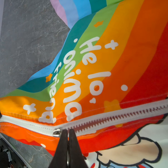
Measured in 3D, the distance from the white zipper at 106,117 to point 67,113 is 1.9 inches.
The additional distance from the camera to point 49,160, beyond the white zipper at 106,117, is 6.0 inches.
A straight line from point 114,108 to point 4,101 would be 7.5 inches long.
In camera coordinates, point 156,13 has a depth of 5.7 inches.
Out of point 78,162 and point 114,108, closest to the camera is point 78,162.
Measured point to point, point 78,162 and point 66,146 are 0.5 inches apart.
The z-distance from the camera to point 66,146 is 2.7 inches.
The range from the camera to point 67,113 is 4.8 inches.
